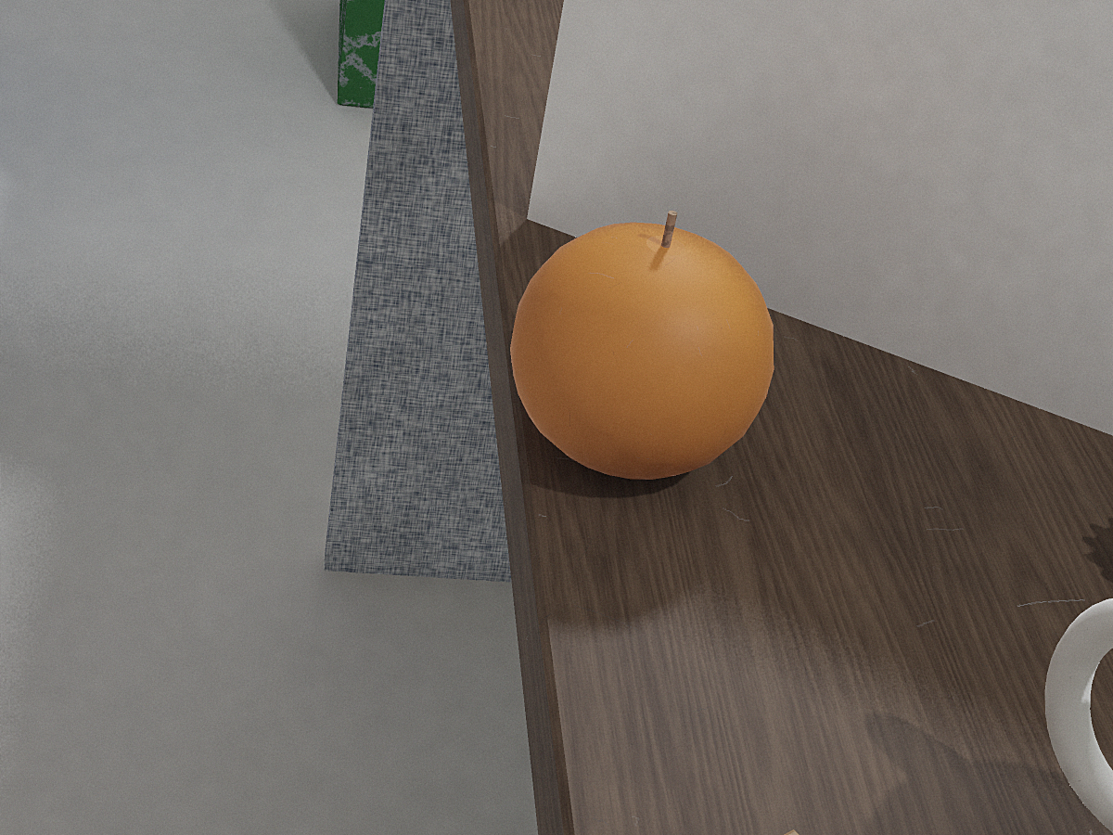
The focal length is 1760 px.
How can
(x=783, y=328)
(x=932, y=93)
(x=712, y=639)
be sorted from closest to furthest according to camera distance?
1. (x=712, y=639)
2. (x=932, y=93)
3. (x=783, y=328)

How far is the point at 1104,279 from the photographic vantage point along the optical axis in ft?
1.78

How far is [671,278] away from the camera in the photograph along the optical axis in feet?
1.54

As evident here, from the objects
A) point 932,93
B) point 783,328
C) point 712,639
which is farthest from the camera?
point 783,328

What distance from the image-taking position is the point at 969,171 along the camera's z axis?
0.55 m

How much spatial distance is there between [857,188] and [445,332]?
2.843 feet

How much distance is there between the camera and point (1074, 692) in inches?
15.63

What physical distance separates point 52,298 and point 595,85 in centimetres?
134.9

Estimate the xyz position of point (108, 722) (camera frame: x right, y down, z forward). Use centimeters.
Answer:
(-34.6, 23.6, 136.0)

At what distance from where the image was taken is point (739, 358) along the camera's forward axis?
471mm

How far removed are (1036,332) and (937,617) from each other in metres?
0.13

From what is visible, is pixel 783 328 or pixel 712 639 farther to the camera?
pixel 783 328

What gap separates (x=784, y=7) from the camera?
1.789 ft

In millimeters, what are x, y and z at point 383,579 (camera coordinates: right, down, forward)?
(-152, 143, 1547)

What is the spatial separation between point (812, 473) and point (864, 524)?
25 millimetres

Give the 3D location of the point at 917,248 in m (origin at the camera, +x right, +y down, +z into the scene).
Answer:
(0.116, -0.054, 0.565)

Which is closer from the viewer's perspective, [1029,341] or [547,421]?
[547,421]

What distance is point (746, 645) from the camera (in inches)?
17.90

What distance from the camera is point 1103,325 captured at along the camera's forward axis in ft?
1.81

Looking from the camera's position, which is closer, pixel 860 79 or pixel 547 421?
pixel 547 421

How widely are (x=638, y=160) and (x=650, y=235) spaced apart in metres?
0.12

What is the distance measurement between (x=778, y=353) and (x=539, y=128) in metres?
0.16

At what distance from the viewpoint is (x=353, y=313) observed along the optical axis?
4.565ft
